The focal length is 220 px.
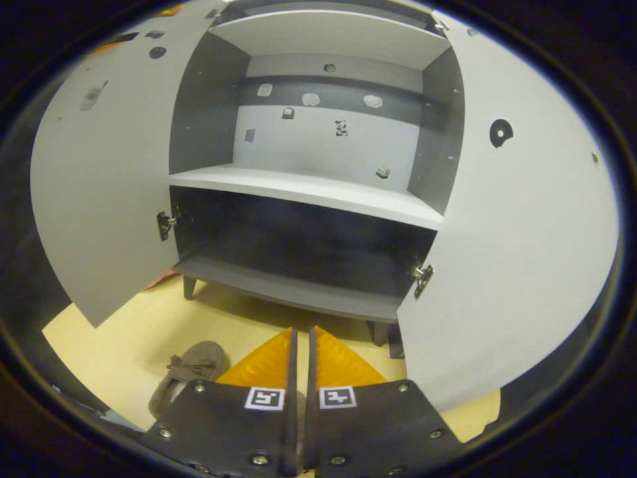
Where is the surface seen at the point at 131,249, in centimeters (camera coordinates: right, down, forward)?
(-30.1, 1.7, 24.5)

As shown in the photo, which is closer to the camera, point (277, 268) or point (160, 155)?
point (160, 155)

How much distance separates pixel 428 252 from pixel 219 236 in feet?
1.585

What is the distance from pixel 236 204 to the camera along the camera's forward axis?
0.611 meters

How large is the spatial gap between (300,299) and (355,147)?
1.422 ft

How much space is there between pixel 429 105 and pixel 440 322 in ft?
1.669

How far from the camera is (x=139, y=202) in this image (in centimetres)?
24.9

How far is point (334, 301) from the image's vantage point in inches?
13.98

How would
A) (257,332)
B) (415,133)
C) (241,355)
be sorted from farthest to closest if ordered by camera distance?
(415,133), (257,332), (241,355)

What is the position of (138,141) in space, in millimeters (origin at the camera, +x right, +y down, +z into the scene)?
(-273, -175, 205)

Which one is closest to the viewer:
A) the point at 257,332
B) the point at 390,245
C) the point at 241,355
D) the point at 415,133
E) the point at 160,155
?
the point at 160,155

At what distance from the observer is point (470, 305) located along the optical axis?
0.168m

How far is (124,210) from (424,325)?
47.3 cm

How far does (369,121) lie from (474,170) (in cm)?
36.6

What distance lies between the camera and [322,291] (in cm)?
37.9

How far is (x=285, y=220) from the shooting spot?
24.26 inches

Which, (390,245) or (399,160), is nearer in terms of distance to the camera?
(399,160)

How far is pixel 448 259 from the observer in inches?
9.35

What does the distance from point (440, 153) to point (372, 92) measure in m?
0.277

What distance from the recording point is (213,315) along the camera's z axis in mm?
403

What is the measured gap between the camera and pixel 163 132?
0.831ft

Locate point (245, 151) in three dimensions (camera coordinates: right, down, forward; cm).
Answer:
(-20.4, -28.8, 53.9)
